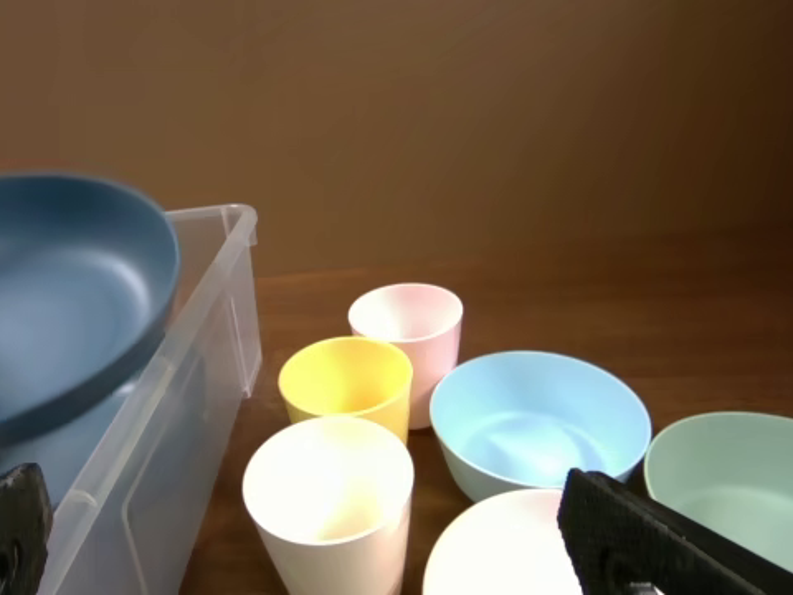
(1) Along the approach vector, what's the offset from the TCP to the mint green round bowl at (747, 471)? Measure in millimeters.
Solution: 153 mm
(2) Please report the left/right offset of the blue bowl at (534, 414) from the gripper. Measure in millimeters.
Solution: right by 145 mm
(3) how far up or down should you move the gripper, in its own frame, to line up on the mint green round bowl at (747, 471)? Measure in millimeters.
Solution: down by 136 mm
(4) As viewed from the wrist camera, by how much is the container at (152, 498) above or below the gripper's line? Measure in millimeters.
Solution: down by 110 mm
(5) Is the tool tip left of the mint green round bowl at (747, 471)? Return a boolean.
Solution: true
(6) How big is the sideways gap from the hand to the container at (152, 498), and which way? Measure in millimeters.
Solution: left by 75 mm
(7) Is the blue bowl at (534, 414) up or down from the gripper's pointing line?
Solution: down
